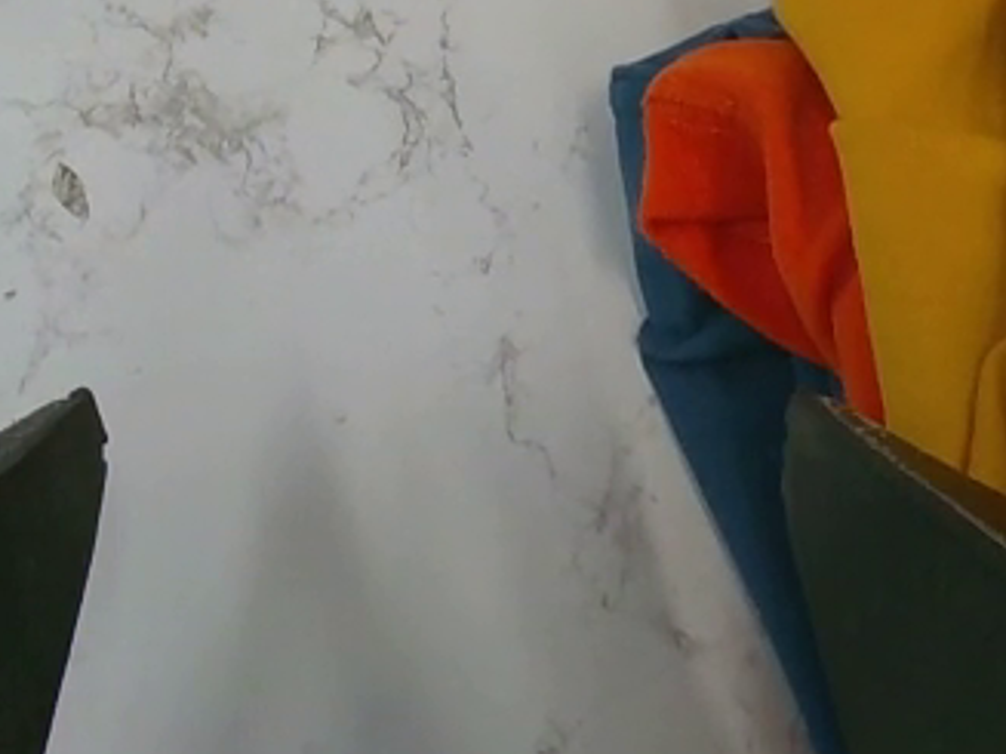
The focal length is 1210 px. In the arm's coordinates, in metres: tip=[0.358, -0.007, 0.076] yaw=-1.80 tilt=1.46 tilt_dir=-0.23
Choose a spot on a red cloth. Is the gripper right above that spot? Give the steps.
Red cloth: at (742, 180)
Spot straight below the gripper: (418, 597)
Offset right in the image ≈ 0.054 m
Offset up in the image ≈ 0.062 m
Image right, in the arm's axes = (cos(yaw), sin(yaw)) = (cos(-1.80), sin(-1.80)) = (-0.227, -0.974)
Image up, in the arm's axes = (-sin(yaw), cos(yaw)) = (0.974, -0.227)
Move = offset right * image right + offset up * image up = 0.054 * (-0.227, -0.974) + 0.062 * (0.974, -0.227) = (0.048, -0.067) m
New position = tip + move = (0.358, -0.007) + (0.048, -0.067) = (0.406, -0.074) m
Length of the move = sqrt(0.048^2 + (-0.067)^2) = 0.082 m
Lined up (within 0.02 m)? 0.082 >= 0.02, so no
